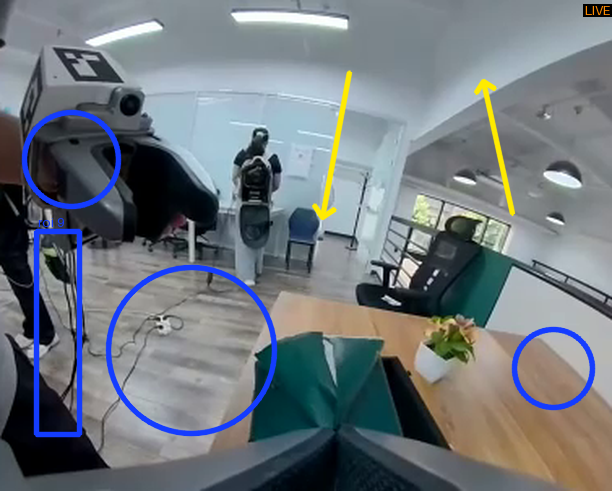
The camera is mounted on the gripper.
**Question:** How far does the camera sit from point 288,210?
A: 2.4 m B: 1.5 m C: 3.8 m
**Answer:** C

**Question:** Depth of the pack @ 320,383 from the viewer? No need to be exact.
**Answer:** 0.1 m.

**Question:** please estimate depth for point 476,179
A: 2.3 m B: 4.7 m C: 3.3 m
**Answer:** B

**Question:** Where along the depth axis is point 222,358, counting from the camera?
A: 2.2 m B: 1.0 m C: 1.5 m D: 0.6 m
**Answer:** C

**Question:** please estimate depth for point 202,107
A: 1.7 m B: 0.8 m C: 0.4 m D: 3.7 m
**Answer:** D

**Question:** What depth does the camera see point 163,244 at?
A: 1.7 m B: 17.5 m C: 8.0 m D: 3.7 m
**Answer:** D

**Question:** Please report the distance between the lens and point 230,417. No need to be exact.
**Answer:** 0.3 m.

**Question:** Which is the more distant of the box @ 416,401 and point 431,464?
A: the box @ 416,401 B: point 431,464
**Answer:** A

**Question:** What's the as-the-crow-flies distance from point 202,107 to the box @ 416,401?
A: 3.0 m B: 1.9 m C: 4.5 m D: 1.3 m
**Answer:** C

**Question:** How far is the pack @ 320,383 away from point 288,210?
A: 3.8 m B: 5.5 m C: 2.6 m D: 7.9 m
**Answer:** A

